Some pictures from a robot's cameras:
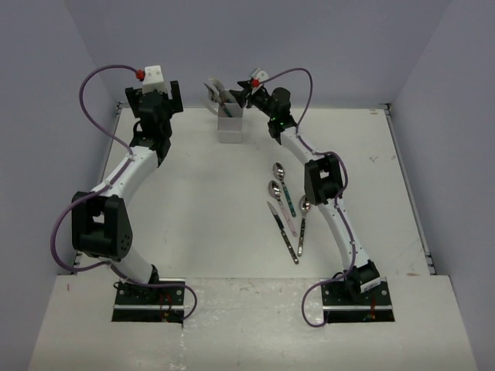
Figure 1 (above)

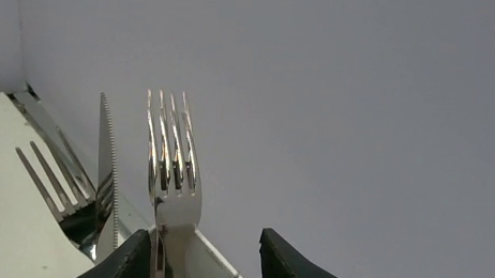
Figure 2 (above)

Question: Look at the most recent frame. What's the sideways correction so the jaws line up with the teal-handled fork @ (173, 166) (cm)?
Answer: left by 1.7

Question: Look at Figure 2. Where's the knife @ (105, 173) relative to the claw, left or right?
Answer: left

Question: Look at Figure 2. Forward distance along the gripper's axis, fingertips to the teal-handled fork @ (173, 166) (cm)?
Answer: 5.8

